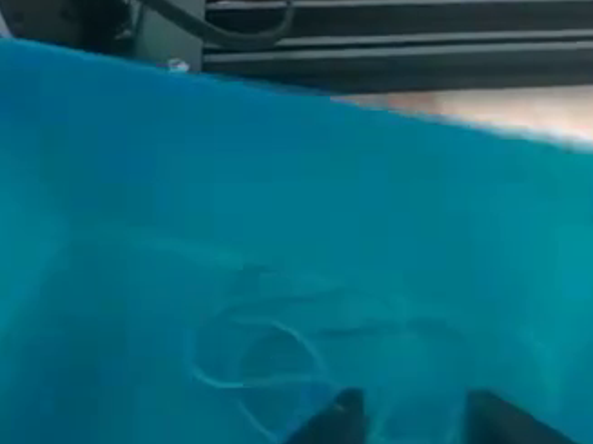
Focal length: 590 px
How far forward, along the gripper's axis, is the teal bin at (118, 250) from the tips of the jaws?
about 9.5 cm
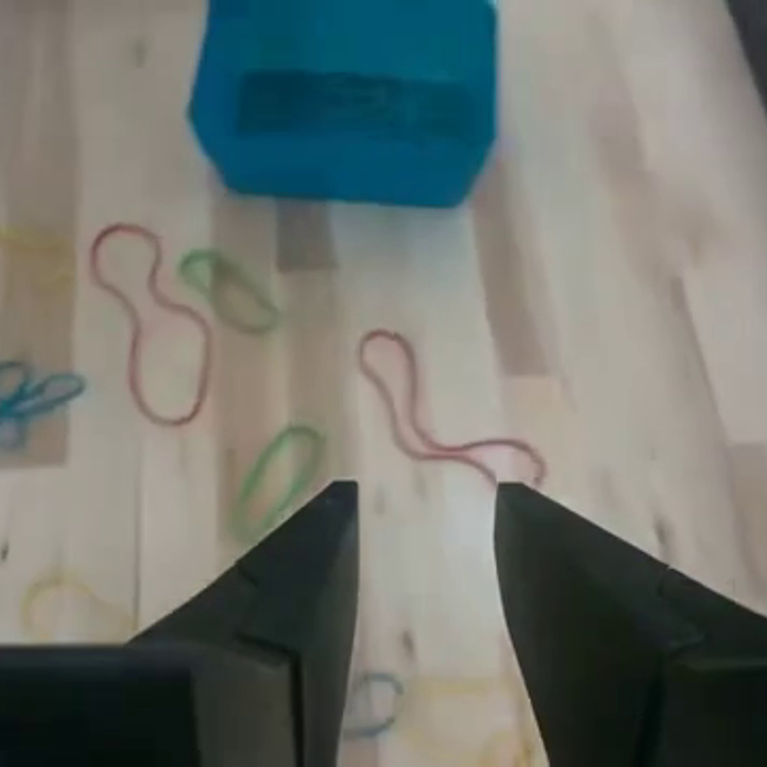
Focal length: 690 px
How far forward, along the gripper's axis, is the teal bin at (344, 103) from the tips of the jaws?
about 43.3 cm
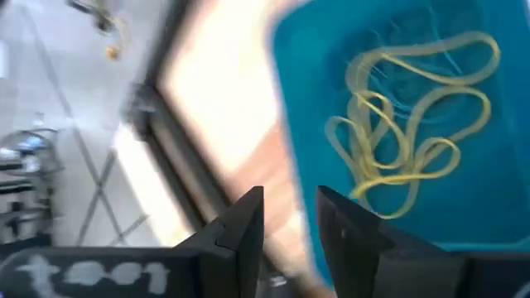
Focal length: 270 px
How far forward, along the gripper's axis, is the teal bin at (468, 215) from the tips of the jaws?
about 5.0 cm
